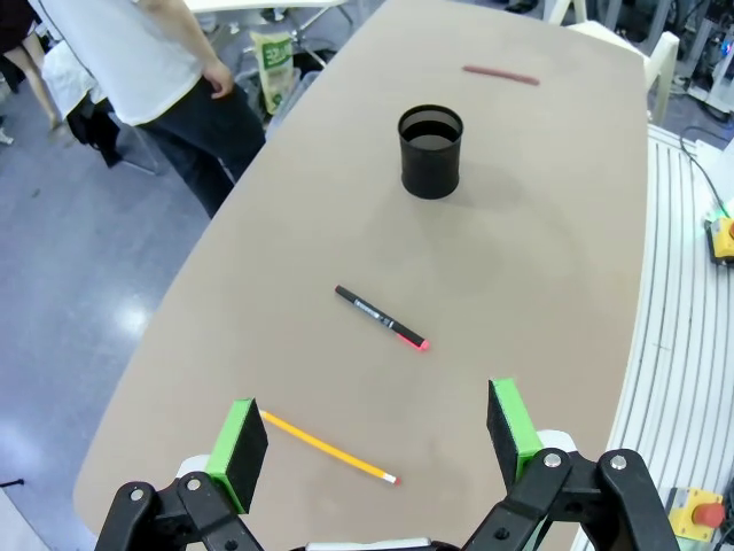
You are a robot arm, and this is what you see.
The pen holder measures 7.4 cm across.
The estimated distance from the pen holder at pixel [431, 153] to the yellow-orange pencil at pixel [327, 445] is 36.0 cm.
